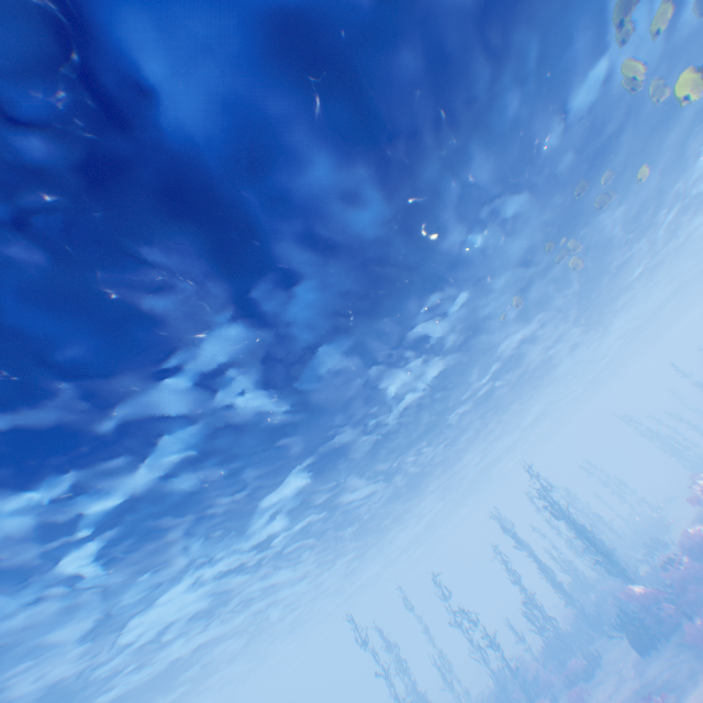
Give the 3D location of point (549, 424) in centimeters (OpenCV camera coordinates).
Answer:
(2808, 1035, 4978)

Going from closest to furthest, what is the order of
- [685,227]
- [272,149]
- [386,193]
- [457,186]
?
[272,149]
[386,193]
[457,186]
[685,227]

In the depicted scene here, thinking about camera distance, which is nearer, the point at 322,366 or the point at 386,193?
the point at 386,193

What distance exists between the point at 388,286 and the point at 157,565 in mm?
13304

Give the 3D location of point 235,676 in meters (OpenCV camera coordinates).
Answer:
(-12.94, 36.24, 39.25)

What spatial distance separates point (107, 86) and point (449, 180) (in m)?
7.14

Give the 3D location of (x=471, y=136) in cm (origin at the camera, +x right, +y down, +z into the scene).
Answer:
(284, -508, 831)

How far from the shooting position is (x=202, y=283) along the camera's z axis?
693 centimetres

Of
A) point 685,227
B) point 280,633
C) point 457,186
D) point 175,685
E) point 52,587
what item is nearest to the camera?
point 457,186

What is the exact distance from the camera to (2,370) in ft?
19.5

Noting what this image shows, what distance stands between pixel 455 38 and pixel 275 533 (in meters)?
19.7

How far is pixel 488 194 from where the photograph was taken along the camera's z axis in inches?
394

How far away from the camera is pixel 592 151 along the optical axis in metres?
11.5

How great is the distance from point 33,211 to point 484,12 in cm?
835

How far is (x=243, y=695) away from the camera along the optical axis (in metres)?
55.5

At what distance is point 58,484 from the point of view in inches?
321

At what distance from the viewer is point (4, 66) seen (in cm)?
394

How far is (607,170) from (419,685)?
60.6 m

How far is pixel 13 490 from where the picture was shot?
299 inches

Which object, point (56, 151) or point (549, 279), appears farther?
point (549, 279)

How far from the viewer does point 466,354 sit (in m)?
16.6

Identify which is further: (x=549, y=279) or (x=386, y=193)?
(x=549, y=279)

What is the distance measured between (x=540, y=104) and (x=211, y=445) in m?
12.8
